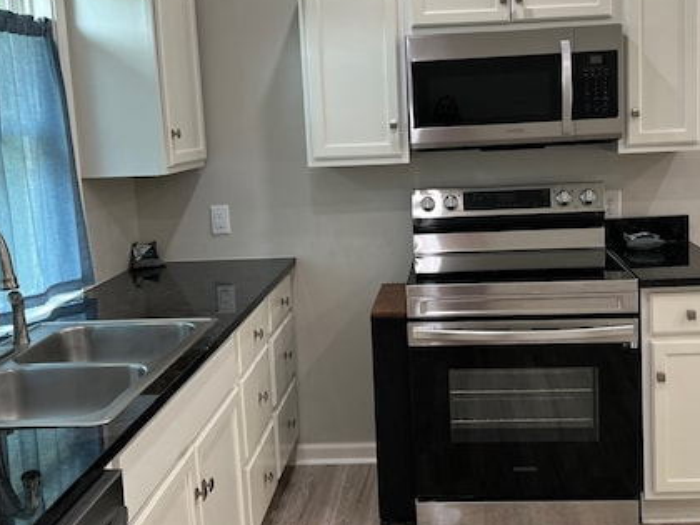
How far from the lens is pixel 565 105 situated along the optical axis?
2731 mm

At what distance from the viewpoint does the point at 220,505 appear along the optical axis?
2.29m

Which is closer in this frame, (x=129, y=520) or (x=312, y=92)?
(x=129, y=520)

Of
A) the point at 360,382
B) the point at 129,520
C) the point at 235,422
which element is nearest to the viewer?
the point at 129,520

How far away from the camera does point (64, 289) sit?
276 cm

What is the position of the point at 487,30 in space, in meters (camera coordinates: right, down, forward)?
(0.49, -0.83, 2.81)

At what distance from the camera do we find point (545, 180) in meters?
3.19

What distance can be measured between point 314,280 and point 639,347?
1.37 metres

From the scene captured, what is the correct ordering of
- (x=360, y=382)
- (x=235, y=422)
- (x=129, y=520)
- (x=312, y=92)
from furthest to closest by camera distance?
(x=360, y=382) > (x=312, y=92) > (x=235, y=422) > (x=129, y=520)

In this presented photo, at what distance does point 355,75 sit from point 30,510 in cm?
202

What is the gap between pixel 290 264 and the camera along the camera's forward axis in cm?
329

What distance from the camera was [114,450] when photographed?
60.8 inches

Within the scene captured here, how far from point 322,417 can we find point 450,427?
0.89m

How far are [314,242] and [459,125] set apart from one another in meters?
0.89

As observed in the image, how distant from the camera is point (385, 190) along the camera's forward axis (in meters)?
3.30

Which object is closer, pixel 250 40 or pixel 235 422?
pixel 235 422

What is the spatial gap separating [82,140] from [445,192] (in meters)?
1.36

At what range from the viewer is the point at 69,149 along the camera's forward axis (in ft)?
9.10

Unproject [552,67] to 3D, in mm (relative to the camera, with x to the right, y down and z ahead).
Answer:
(707, -681, 2726)

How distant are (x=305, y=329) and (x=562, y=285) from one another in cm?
124

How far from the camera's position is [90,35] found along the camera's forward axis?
284cm

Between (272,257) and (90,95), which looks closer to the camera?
(90,95)

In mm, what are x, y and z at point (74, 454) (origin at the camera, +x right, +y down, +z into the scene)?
(-505, 350, 1511)
